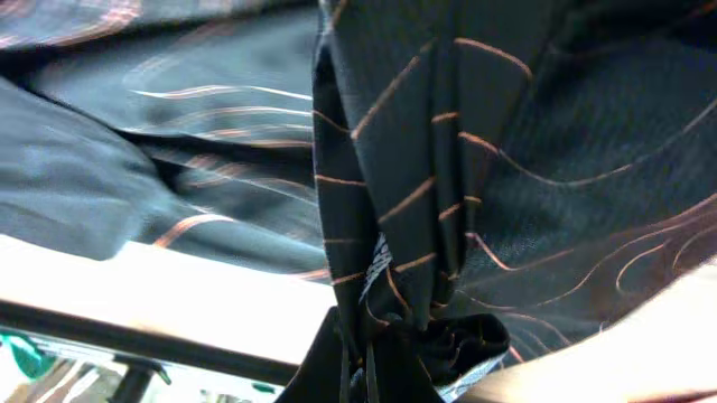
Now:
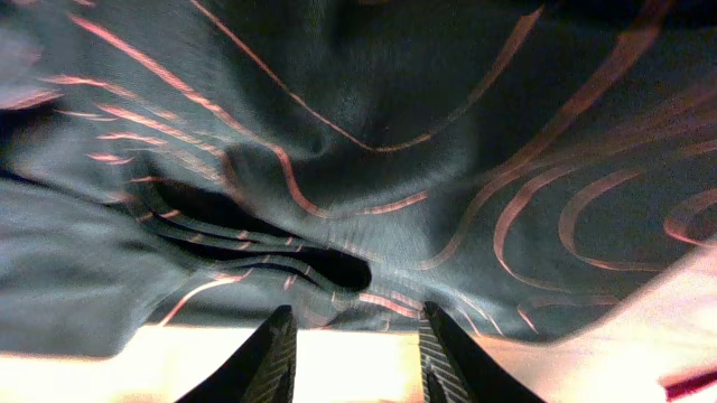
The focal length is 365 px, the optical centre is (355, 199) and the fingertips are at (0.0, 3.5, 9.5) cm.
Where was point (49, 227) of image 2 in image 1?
[70, 141]
